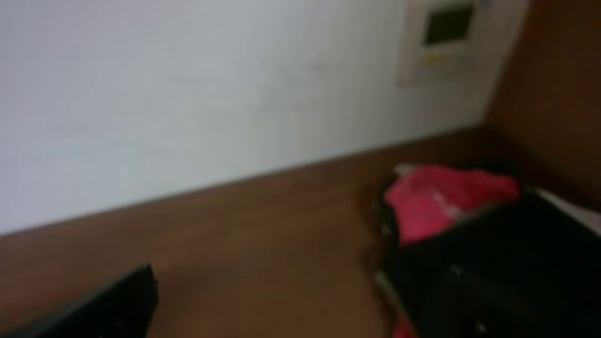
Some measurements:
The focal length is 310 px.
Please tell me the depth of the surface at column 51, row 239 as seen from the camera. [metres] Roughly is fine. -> 0.48 m
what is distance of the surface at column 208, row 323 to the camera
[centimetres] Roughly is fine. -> 37 cm
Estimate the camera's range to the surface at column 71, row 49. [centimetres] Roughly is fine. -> 36 cm
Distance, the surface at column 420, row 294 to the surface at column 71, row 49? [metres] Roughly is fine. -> 0.50 m
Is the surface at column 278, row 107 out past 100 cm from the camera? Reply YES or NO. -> NO
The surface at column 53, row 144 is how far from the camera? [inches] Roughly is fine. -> 17 in
